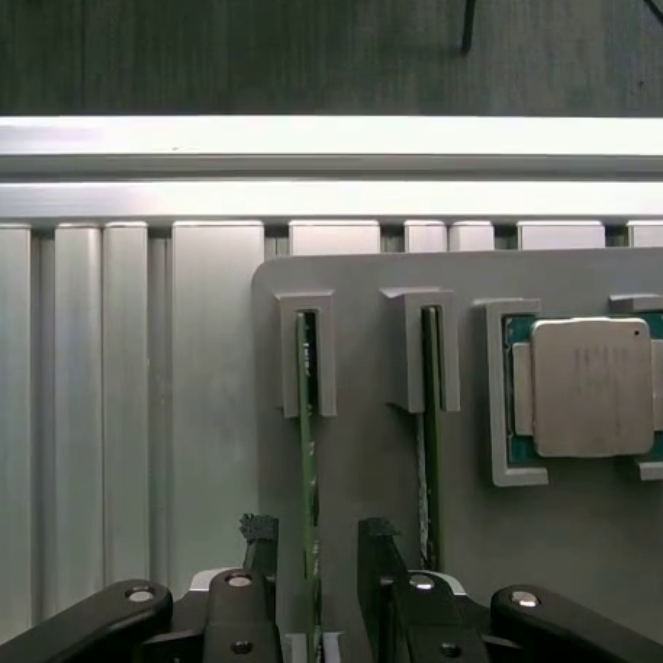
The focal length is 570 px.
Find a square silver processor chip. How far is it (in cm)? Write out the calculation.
Position in the image: (592, 361)
Endpoints: (591, 318), (594, 457)
Apparent span = sqrt((594 - 591)^2 + (457 - 318)^2) = 139 px
Real span: about 4.3 cm
Distance from the camera = focal length * real span / apparent span = 570 * 4.3 / 139 = 17.6 cm
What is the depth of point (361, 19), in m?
1.065
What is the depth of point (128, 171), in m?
0.198
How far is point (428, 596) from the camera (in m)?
0.094
